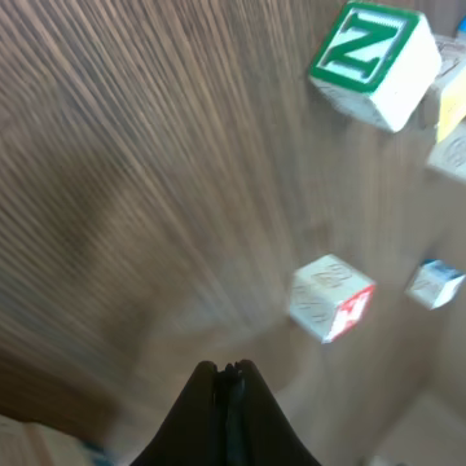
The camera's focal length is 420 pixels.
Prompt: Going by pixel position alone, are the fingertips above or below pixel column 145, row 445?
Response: above

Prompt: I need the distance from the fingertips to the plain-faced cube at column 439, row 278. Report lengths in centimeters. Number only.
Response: 32.4

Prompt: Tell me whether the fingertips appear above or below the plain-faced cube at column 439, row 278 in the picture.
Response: below

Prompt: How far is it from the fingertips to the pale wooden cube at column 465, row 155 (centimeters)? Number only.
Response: 22.5

